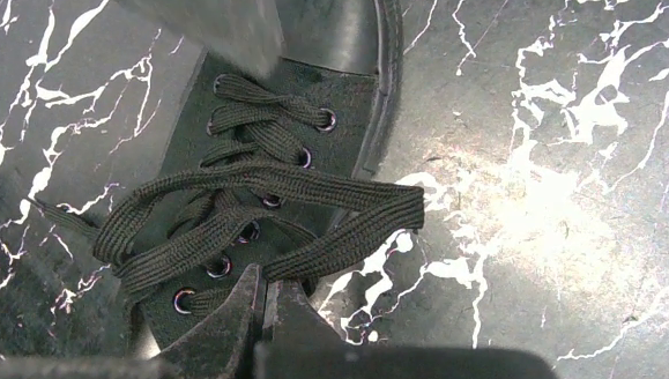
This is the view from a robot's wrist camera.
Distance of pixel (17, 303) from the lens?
10.0in

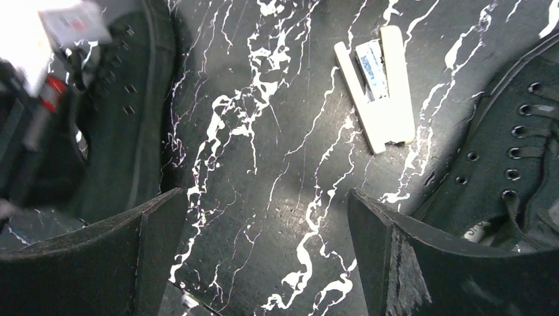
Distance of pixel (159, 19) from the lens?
11.4in

